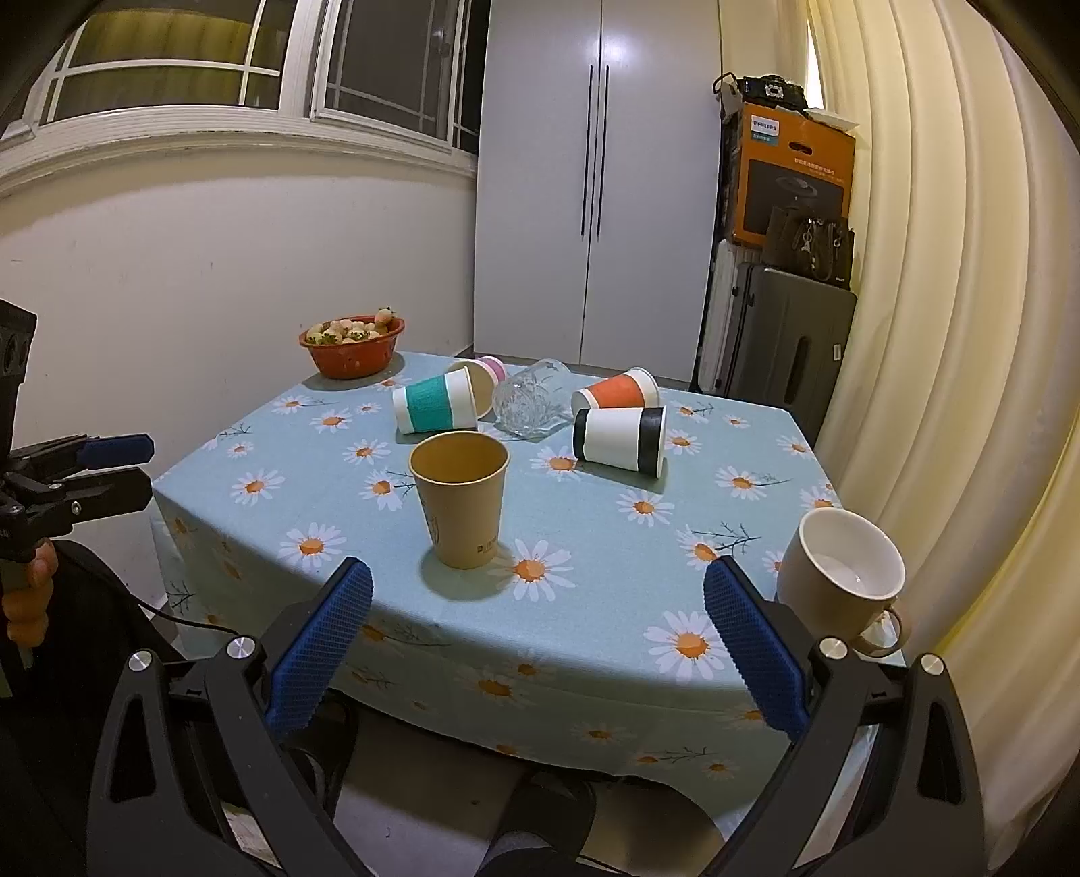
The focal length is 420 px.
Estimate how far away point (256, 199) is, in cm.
61.5
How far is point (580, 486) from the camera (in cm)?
40.8
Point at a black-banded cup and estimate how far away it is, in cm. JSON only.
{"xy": [619, 436], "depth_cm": 40.3}
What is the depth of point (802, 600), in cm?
22.9
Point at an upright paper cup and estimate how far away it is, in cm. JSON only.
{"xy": [461, 498], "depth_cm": 26.4}
